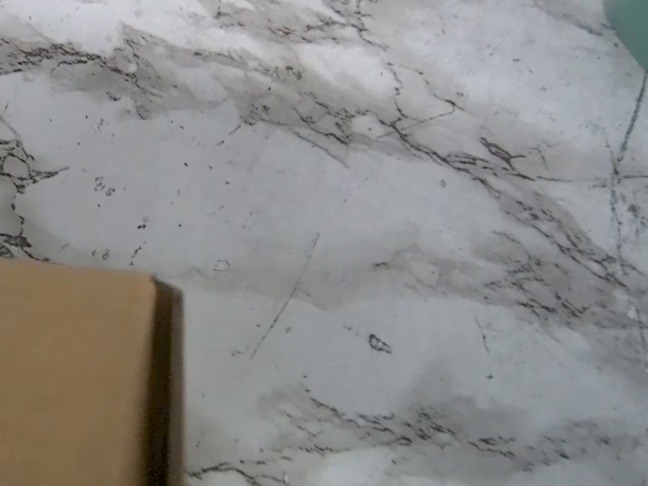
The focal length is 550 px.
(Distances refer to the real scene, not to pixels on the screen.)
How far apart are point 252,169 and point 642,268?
0.495 feet

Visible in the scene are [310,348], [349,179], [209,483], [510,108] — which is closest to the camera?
[209,483]

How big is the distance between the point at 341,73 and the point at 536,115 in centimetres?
8.1

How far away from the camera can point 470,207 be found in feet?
0.81

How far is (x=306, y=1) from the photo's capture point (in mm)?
258

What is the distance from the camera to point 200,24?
24.4 cm

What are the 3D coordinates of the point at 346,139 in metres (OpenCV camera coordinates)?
(0.007, -0.042, 0.244)

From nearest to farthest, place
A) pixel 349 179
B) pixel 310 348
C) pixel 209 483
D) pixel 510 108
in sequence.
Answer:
pixel 209 483, pixel 310 348, pixel 349 179, pixel 510 108

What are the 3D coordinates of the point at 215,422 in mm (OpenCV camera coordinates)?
(-41, 61, 204)

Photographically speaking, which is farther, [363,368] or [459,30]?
[459,30]

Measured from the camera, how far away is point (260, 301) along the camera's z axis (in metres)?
0.22

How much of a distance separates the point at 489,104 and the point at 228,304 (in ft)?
0.45

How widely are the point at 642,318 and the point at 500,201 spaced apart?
0.06 metres

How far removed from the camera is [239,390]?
20.9 centimetres

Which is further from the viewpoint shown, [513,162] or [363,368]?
[513,162]

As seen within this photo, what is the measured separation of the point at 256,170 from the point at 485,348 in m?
0.11

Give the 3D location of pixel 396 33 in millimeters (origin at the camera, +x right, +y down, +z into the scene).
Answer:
(30, -89, 263)

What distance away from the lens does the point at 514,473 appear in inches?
8.88

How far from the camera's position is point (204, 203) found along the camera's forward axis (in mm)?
224

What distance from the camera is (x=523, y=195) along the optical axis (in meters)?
0.26

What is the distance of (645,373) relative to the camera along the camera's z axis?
246 mm

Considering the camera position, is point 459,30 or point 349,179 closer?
point 349,179

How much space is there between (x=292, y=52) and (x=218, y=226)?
0.08m
